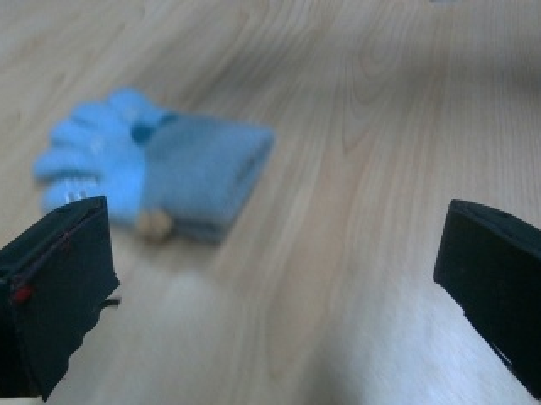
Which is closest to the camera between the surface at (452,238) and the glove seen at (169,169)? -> surface at (452,238)
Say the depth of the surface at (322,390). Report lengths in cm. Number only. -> 13.4
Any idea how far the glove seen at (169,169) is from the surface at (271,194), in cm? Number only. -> 5.4
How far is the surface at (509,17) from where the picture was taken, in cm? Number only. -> 30.8
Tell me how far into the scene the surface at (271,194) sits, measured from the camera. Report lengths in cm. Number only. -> 19.3
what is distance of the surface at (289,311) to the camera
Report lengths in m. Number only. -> 0.153
